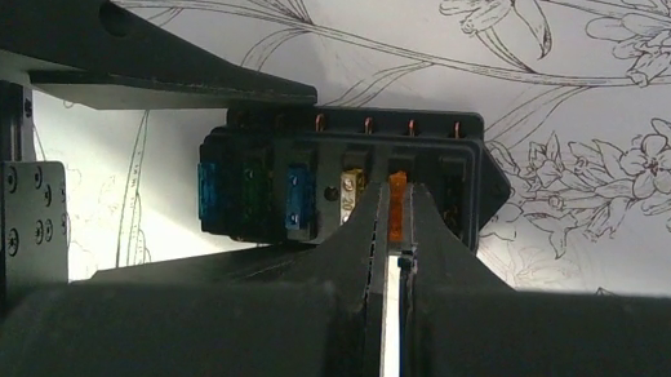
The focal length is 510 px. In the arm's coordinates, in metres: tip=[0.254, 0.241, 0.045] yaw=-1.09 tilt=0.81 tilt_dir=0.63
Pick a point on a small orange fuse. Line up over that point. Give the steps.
Small orange fuse: at (398, 209)
Going straight down, the gripper lands at: (403, 174)
Offset right in the picture ≈ 0.009 m
Offset up in the picture ≈ 0.002 m
Picture right, in the arm's axes = (cos(yaw), sin(yaw)) = (cos(-1.09), sin(-1.09)) = (0.462, -0.887)
Picture up, in the arm's axes = (-sin(yaw), cos(yaw)) = (0.887, 0.462)
Move = offset right × picture right + offset up × picture up = 0.009 × (0.462, -0.887) + 0.002 × (0.887, 0.462) = (0.006, -0.007) m
New position = tip + move = (0.254, 0.241) + (0.006, -0.007) = (0.260, 0.234) m
Distance to move = √(0.006² + (-0.007)²) = 0.009 m
Already lined up (within 0.02 m)? 0.009 < 0.02, so yes
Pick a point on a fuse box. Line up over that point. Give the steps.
Fuse box: at (340, 177)
Going straight down, the gripper lands at: (403, 174)
Offset right in the picture ≈ -0.016 m
Offset up in the picture ≈ 0.003 m
Picture right, in the arm's axes = (cos(yaw), sin(yaw)) = (cos(-1.09), sin(-1.09)) = (0.462, -0.887)
Picture up, in the arm's axes = (-sin(yaw), cos(yaw)) = (0.887, 0.462)
Move = offset right × picture right + offset up × picture up = -0.016 × (0.462, -0.887) + 0.003 × (0.887, 0.462) = (-0.005, 0.016) m
New position = tip + move = (0.254, 0.241) + (-0.005, 0.016) = (0.249, 0.257) m
Distance to move = √((-0.005)² + 0.016²) = 0.017 m
Already lined up (within 0.02 m)? 0.017 < 0.02, so yes
